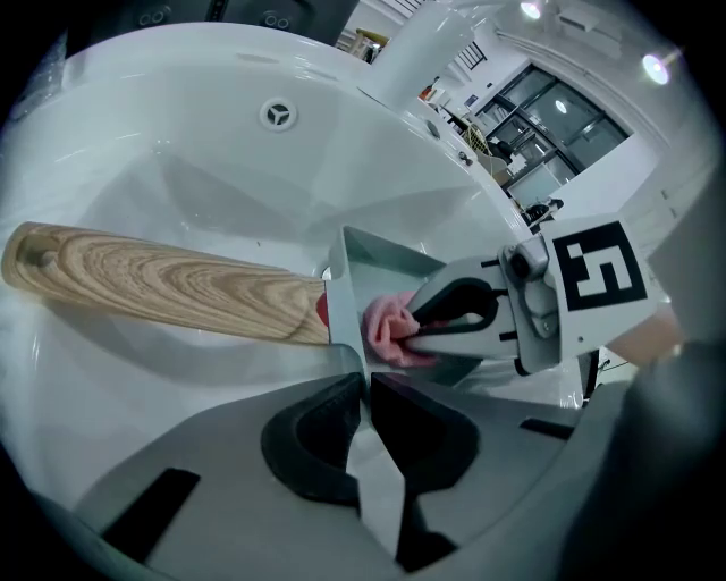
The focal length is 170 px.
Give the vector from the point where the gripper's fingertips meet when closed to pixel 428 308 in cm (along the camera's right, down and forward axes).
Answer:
(5.0, -3.7, 4.1)

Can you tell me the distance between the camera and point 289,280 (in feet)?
0.288

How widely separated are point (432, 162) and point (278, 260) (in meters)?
0.214

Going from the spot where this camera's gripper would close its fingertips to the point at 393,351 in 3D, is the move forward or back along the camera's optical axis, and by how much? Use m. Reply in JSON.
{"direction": "forward", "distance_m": 0.035}

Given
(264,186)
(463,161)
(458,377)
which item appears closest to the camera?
(264,186)

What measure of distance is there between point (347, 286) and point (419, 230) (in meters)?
0.199

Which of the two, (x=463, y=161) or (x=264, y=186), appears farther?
(x=463, y=161)

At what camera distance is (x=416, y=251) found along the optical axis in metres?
0.202

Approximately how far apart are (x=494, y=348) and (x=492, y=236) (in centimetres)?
19.3

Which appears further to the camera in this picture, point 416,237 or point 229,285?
point 416,237

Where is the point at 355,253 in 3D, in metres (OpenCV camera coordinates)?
(-0.009, -0.039, 0.180)

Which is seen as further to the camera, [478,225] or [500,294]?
[478,225]

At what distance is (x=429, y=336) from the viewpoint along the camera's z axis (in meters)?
0.139

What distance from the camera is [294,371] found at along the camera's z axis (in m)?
0.147

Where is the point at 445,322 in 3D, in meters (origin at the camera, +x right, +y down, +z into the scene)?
(0.085, 0.034, 0.169)

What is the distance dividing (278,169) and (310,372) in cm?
19.2

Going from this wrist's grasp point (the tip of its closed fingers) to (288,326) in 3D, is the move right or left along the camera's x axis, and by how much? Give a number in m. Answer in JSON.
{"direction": "left", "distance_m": 0.045}

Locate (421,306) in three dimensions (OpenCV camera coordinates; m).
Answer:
(0.053, 0.016, 0.155)

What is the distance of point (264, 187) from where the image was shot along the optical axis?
0.132 m

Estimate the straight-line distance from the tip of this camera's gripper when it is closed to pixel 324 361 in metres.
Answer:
0.076

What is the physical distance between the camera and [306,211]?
0.175 m

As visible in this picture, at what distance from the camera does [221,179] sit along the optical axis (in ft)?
0.343

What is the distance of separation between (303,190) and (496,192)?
31.1cm

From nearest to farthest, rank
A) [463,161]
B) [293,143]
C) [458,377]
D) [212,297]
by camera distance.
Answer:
[212,297] < [293,143] < [458,377] < [463,161]

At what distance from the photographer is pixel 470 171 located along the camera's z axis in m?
0.220

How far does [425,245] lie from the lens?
0.286m

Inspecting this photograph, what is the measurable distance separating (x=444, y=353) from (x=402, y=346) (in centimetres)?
3.8
